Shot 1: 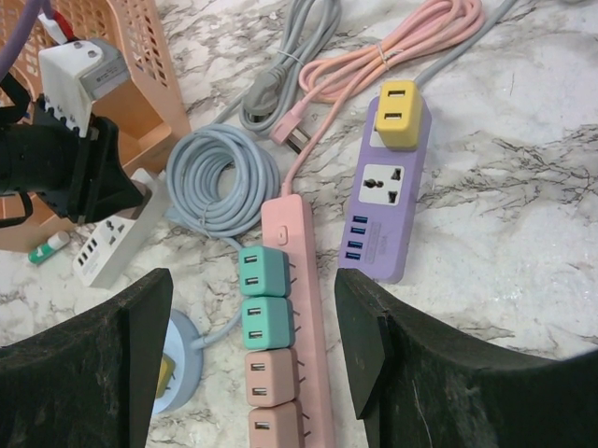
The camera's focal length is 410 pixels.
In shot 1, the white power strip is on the left.
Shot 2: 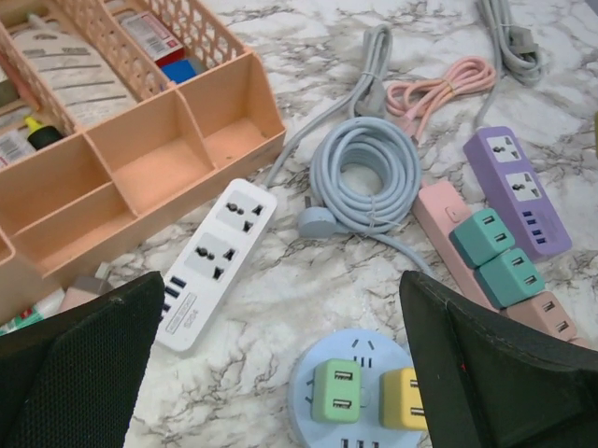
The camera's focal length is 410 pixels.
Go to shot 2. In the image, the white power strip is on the left.
